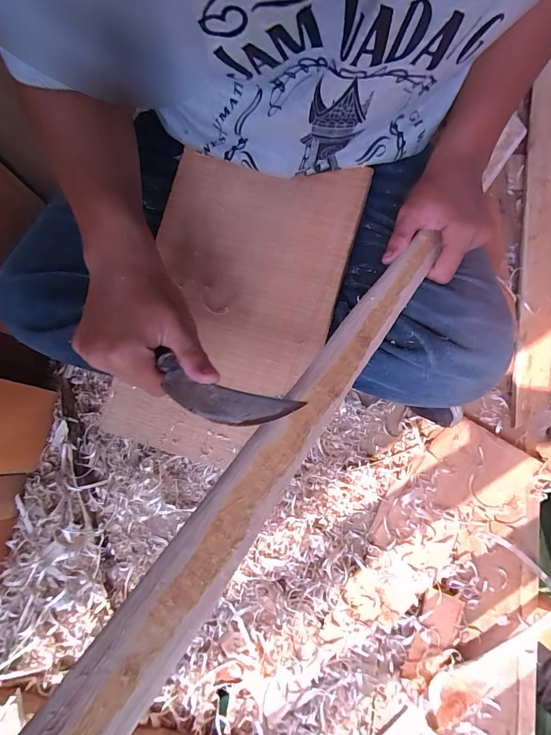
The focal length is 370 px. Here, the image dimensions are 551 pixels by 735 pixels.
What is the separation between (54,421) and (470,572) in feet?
1.993

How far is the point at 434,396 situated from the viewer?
0.345 meters

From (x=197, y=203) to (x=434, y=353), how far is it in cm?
28.4

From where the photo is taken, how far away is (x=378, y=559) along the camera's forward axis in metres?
0.478

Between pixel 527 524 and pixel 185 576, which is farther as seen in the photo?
pixel 527 524

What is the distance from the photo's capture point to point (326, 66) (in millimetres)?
250

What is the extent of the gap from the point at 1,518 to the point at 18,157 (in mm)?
447

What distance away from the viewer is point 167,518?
51.4 cm

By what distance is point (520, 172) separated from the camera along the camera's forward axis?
1.957 ft

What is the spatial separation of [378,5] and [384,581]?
553mm

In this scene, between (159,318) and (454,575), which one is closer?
(159,318)

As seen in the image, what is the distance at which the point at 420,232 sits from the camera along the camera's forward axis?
346 mm

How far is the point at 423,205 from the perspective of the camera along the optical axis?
33.3 cm

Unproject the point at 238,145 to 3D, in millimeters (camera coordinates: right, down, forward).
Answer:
(-36, -221, 363)

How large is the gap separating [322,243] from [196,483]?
14.33 inches

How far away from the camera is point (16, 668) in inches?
18.39

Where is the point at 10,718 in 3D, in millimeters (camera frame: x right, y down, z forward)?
(-316, 418, 435)

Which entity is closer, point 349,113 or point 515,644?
point 349,113

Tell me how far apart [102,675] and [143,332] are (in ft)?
0.583

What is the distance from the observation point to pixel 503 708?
44.9 centimetres

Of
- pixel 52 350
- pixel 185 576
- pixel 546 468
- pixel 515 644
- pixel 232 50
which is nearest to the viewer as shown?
pixel 185 576

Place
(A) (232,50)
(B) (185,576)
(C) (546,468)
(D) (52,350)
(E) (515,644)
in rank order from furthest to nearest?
(C) (546,468)
(E) (515,644)
(D) (52,350)
(A) (232,50)
(B) (185,576)

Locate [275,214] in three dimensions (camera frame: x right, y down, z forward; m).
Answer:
(0.000, -0.156, 0.371)
